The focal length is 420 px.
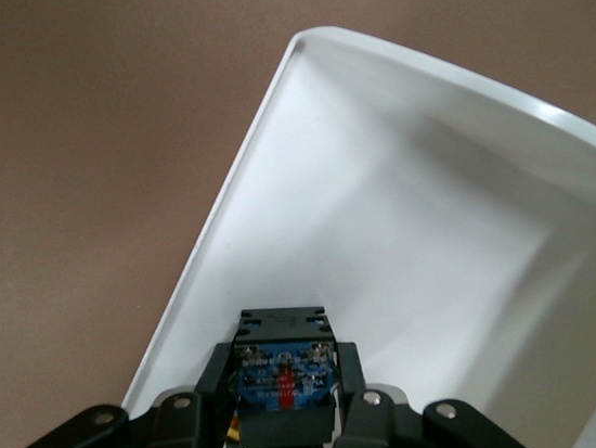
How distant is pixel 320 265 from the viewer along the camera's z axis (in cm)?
16.3

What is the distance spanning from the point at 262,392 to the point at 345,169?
0.082 metres

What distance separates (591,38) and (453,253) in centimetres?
26.6

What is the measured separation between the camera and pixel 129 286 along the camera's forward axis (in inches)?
12.17

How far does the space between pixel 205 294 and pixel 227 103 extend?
0.168 metres

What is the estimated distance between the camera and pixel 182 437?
9.9cm

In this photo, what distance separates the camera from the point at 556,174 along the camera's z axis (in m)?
0.142

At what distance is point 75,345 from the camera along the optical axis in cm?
31.5

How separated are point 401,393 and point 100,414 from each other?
8.3cm

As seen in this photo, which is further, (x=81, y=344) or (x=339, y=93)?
(x=81, y=344)

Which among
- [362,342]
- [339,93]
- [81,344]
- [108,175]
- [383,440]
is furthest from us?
[81,344]

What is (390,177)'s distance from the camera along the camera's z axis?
15.8 cm

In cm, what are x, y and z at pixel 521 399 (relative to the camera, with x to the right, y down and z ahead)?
(8.9, 7.0, 16.4)

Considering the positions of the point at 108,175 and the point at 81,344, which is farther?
the point at 81,344

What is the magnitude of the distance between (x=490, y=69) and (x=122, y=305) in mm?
322

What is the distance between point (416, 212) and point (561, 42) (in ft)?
0.818

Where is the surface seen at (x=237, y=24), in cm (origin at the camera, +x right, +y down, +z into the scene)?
(-4.0, -13.3, 27.7)

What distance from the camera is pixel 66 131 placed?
280mm

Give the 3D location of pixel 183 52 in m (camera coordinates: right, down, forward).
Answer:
(-0.076, -0.114, 0.277)

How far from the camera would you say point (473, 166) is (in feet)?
0.503

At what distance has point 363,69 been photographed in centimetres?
13.2

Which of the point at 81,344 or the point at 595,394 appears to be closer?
the point at 595,394

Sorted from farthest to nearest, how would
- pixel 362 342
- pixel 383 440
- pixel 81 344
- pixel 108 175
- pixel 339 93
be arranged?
pixel 81 344
pixel 108 175
pixel 362 342
pixel 339 93
pixel 383 440
